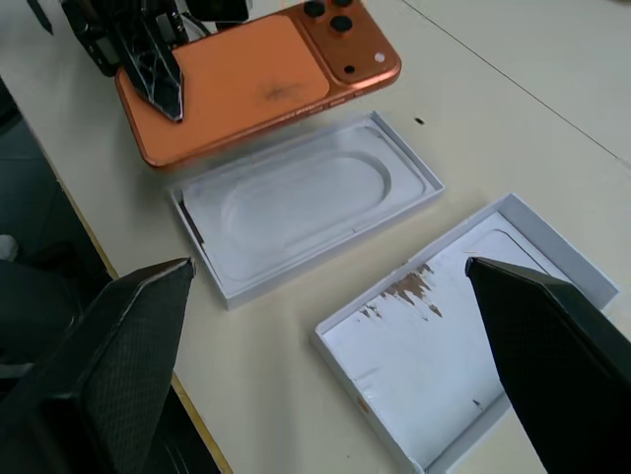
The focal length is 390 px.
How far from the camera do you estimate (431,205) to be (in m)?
0.313

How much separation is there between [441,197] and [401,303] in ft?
0.339

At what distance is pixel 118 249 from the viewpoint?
27.9cm

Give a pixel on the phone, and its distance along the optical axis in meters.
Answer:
(256, 85), 0.218 meters

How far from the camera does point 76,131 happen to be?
33.4cm

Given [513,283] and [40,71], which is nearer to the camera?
[513,283]

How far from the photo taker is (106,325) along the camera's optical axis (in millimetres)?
62

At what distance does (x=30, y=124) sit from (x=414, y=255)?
0.341m

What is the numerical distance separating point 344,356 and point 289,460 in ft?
0.221

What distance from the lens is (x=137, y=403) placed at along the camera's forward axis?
6.7 centimetres

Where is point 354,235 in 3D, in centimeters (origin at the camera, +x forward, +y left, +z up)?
(28.2, -3.2, 0.1)

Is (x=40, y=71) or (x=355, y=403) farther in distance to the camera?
(x=40, y=71)

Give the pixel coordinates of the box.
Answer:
(463, 335)

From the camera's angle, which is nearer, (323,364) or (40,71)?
(323,364)

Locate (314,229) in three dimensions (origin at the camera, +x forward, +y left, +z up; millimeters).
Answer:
(291, -3, 5)

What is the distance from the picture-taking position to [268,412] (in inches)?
9.24

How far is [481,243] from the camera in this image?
0.295 metres

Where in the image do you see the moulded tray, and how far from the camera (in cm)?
(306,197), 30.5 cm

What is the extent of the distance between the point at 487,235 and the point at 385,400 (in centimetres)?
14.9

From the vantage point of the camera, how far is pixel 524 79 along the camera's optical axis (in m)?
0.406
